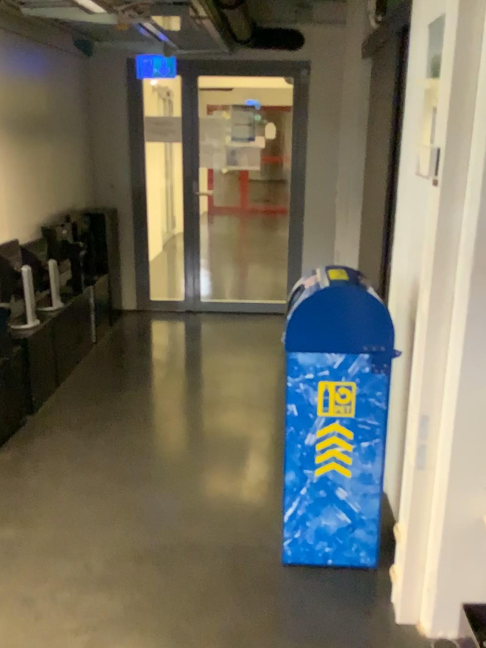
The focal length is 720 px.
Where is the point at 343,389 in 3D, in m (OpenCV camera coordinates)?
(0.35, 0.22, 2.47)

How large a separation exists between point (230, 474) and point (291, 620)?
1.09 m

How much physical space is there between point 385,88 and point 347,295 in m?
2.10

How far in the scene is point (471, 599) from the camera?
223cm

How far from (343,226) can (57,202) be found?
1.98m

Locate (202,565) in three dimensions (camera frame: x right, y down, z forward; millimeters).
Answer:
(-152, 905, 2675)

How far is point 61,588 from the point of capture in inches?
99.2

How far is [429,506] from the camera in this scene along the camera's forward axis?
2.22 meters

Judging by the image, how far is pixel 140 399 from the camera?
171 inches

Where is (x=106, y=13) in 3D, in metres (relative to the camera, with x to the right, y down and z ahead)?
(-0.64, -1.45, 3.45)

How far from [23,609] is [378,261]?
2755 mm

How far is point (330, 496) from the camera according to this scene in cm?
258

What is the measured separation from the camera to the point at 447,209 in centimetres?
214

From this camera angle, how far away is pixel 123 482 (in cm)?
331

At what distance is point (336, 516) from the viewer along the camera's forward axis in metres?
2.60

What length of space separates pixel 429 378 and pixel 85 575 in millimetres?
1435

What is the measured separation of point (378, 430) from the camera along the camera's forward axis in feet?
8.26
